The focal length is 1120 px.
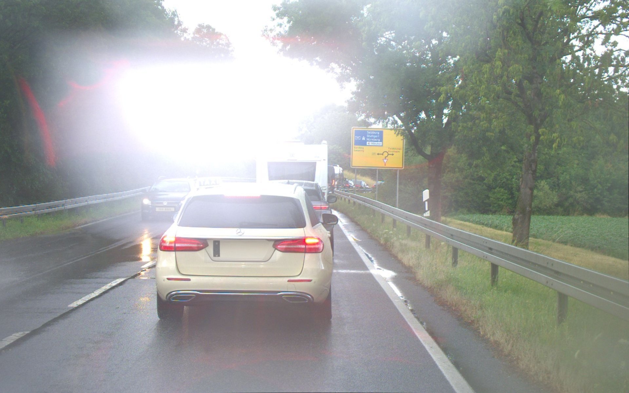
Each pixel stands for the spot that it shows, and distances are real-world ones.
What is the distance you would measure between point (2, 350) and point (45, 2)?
26.3 metres

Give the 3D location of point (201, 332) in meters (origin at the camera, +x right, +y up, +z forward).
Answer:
(-1.08, -1.36, 10.95)

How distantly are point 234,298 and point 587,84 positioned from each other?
1762cm

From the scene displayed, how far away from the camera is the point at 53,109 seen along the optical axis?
3758 centimetres

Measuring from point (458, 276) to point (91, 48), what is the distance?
992 inches

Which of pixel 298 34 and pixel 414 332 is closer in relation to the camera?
pixel 414 332

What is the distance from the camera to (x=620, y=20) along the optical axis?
2654cm

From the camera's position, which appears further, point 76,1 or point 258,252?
point 76,1

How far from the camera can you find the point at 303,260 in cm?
1085

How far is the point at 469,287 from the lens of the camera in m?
14.7

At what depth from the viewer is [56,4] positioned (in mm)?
41029

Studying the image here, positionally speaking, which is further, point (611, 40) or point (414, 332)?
point (611, 40)

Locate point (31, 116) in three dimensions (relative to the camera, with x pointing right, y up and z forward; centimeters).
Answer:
(-926, 251, 3706)

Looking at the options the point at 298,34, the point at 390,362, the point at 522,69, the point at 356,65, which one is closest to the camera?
the point at 390,362

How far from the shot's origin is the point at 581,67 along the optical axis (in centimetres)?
3075

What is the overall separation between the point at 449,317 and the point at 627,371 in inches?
170

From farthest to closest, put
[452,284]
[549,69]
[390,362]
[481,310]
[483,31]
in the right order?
1. [483,31]
2. [549,69]
3. [452,284]
4. [481,310]
5. [390,362]

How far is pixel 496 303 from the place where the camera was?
12.9 m

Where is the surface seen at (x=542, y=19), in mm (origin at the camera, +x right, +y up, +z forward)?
(6032, 4501, 29446)

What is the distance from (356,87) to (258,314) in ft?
110

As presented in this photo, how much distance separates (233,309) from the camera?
1081 centimetres

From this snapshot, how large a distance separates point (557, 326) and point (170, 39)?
153 feet

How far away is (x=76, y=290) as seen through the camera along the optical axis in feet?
50.9
